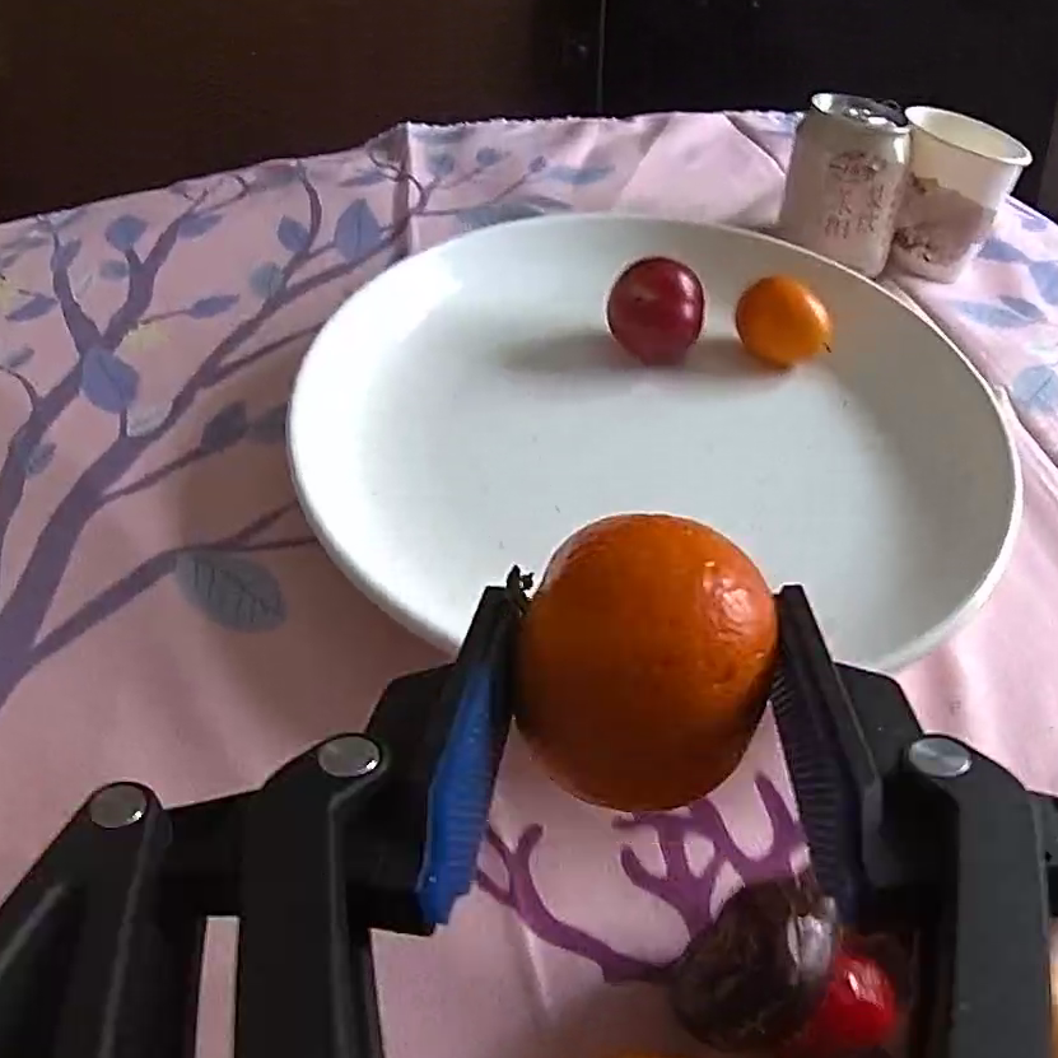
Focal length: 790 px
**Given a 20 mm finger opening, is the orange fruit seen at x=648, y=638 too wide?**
yes

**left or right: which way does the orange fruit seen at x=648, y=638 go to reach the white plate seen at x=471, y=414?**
left

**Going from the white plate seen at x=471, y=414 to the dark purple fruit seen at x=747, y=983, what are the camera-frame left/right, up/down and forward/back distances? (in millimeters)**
right 83 mm, down 110 mm, back 165 mm

